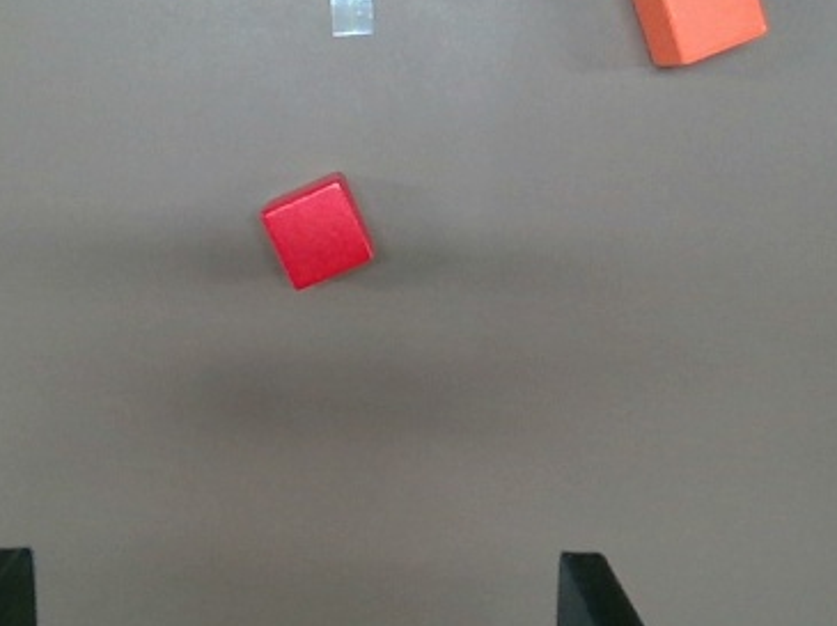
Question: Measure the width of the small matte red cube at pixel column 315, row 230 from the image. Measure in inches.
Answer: about 2.2 inches

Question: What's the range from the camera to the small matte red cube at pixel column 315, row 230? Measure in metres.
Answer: about 0.501 metres

